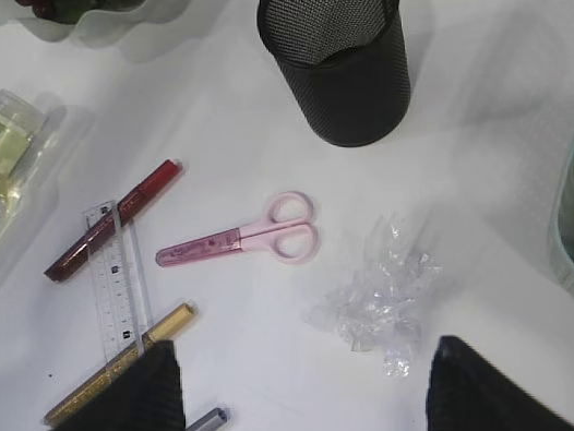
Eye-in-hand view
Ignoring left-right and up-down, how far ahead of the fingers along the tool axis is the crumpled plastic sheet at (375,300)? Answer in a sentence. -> The gripper's remaining advance to be level with the crumpled plastic sheet at (375,300) is 20.4 centimeters.
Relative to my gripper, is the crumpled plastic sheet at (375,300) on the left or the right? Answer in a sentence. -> The crumpled plastic sheet at (375,300) is positioned to the gripper's right.
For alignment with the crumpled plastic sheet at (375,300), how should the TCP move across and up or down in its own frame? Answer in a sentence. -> The alignment correction needed for the crumpled plastic sheet at (375,300) in the gripper frame is 5.3 centimeters to the right and 10.9 centimeters down.
